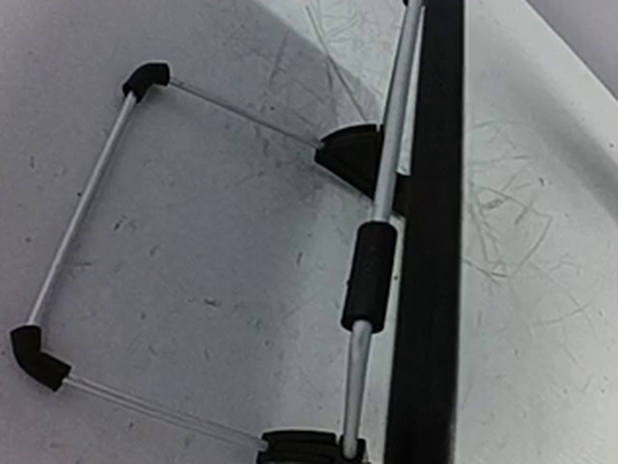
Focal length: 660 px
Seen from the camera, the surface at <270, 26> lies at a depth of 37.2 centimeters.
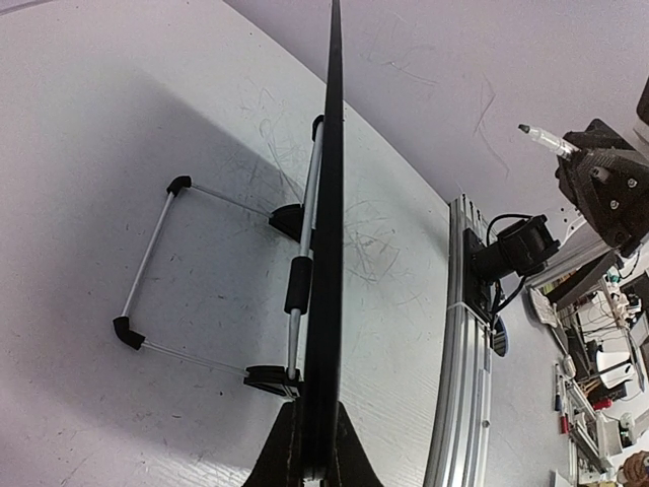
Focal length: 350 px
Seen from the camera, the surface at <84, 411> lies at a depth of 16.3 centimeters.
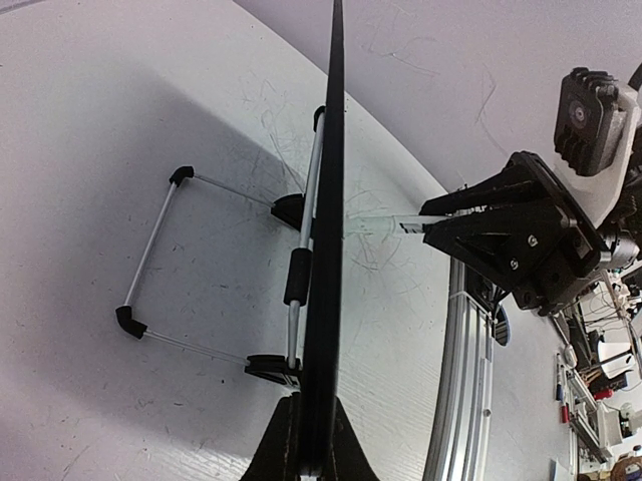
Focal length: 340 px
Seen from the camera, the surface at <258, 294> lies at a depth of 28.7 centimeters.
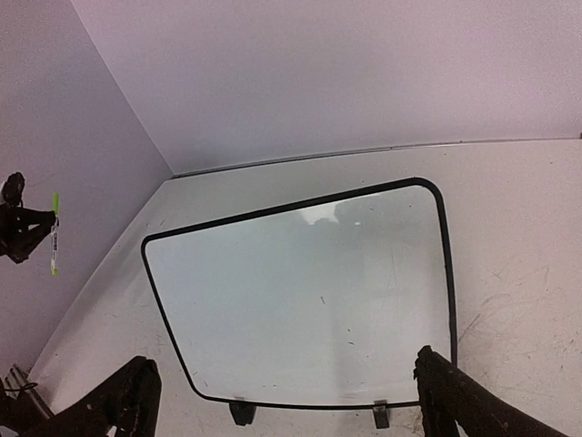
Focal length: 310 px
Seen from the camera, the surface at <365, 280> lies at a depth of 24.3 centimeters.
